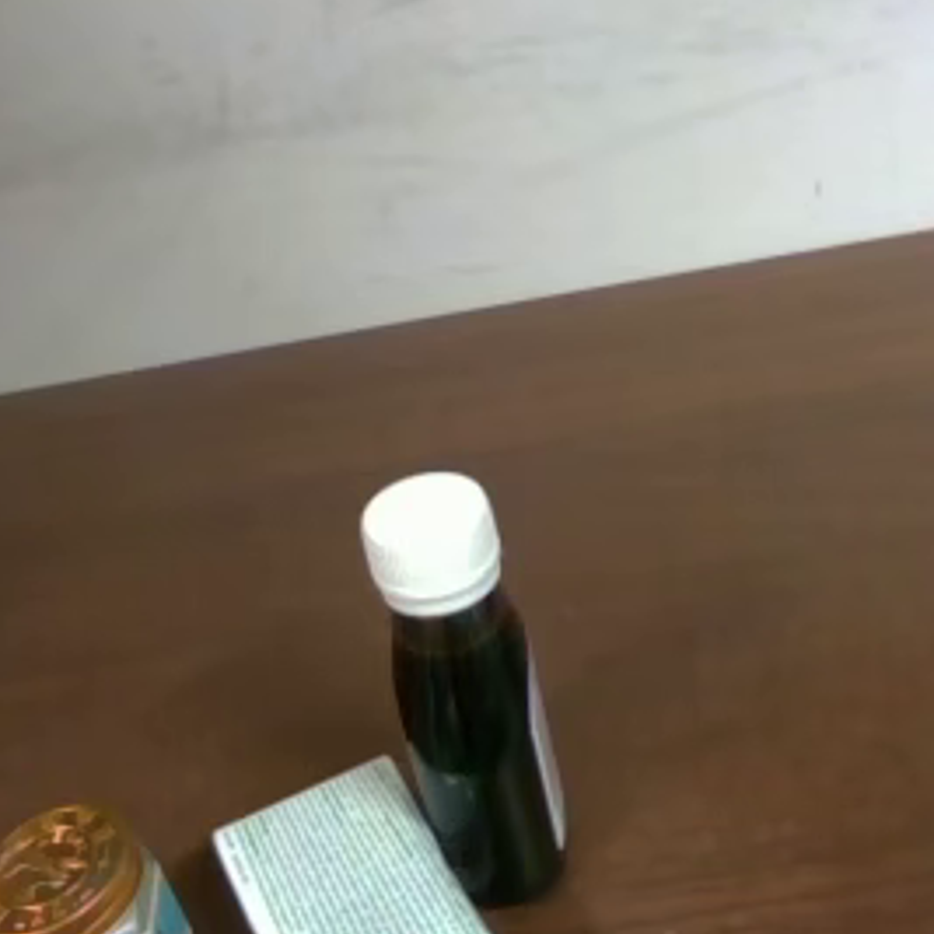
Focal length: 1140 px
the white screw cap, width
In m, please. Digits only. 0.030
